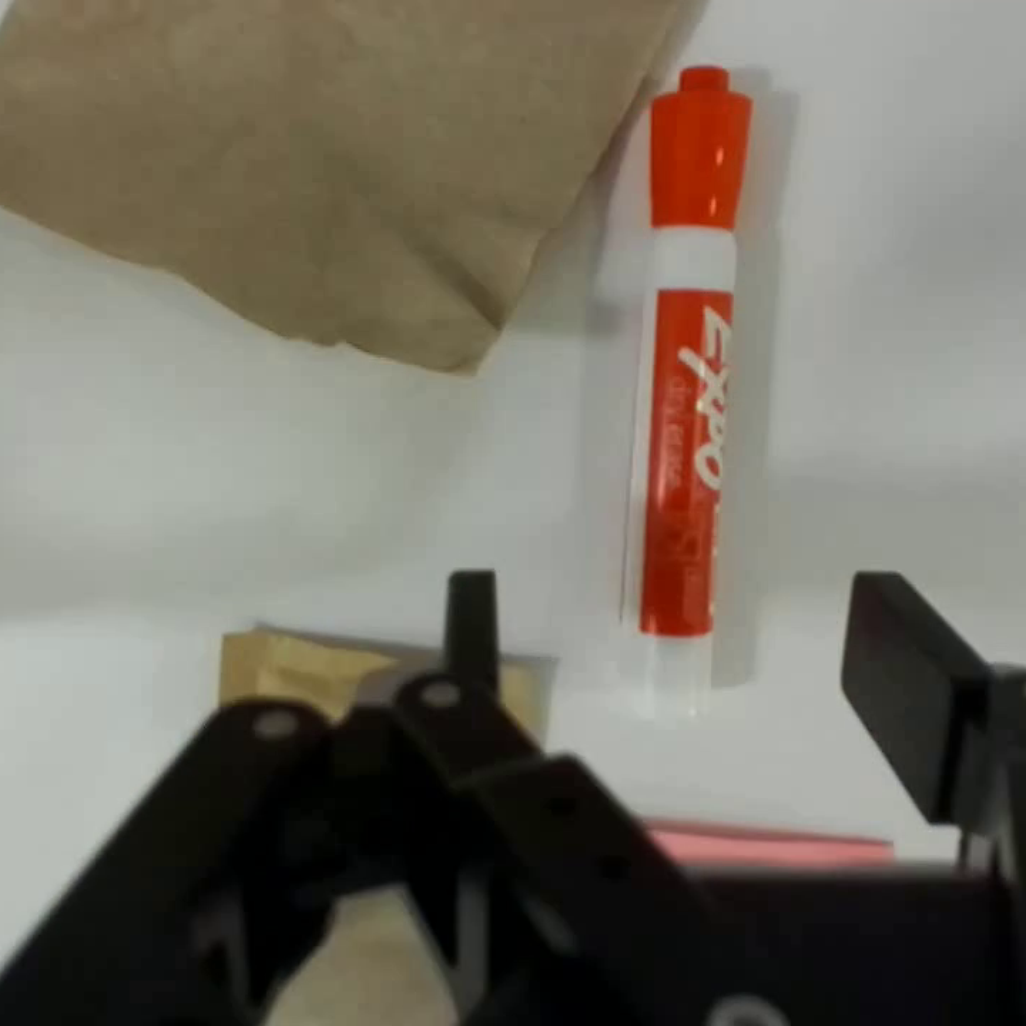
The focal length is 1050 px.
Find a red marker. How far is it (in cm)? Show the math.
Pixel: (696, 116)
Edges: (659, 698), (704, 67)
Size in the image = sqrt((704 - 659)^2 + (698 - 67)^2) = 633 px
Physical size ≈ 11.9 cm
Depth = focal length * physical size / size in the image = 1050 * 11.9 / 633 = 19.7 cm
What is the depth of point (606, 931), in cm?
7.8
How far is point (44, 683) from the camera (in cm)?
21.1
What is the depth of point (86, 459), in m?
0.20
